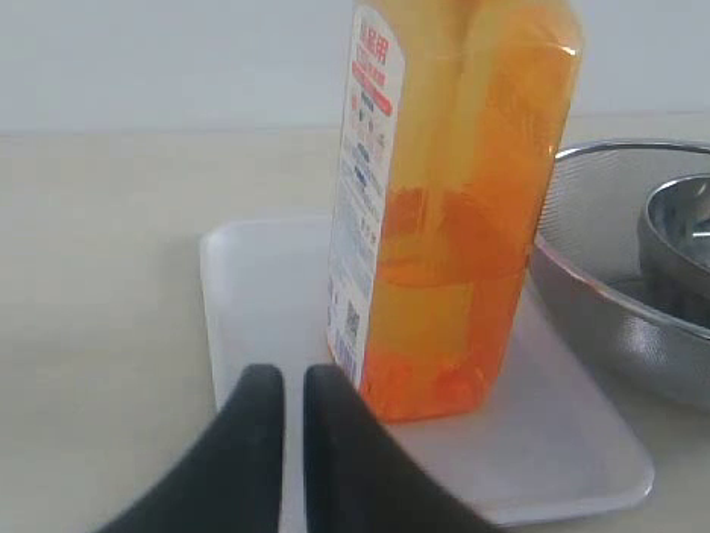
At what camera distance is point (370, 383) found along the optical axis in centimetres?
36.3

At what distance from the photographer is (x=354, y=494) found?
0.075 m

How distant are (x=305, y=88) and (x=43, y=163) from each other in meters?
0.233

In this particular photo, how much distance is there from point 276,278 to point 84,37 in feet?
0.927

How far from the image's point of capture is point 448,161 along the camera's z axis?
0.300 meters

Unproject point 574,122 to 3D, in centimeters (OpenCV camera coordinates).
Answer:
(20.7, -13.7, 72.4)

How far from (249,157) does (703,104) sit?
0.445m

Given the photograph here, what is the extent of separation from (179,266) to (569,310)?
24.5 centimetres

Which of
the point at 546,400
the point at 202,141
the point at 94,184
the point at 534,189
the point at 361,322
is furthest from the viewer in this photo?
the point at 202,141

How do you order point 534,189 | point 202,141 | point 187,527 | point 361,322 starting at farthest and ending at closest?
point 202,141 → point 361,322 → point 534,189 → point 187,527

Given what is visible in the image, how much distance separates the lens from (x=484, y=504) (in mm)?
345

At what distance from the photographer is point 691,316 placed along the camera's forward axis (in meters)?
0.415

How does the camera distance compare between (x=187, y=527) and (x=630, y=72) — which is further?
(x=630, y=72)

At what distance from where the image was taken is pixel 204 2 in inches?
23.48

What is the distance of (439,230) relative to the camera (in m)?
0.316

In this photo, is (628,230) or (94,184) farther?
(94,184)

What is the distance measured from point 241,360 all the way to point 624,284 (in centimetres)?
24.4

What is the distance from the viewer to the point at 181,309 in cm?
45.0

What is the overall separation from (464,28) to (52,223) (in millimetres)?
360

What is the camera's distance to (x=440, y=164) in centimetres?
30.0

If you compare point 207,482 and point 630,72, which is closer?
point 207,482

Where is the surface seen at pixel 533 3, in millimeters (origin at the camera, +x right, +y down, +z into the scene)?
(65, -97, 279)

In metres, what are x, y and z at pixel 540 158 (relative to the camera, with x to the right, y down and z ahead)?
(0.074, -0.043, 0.305)
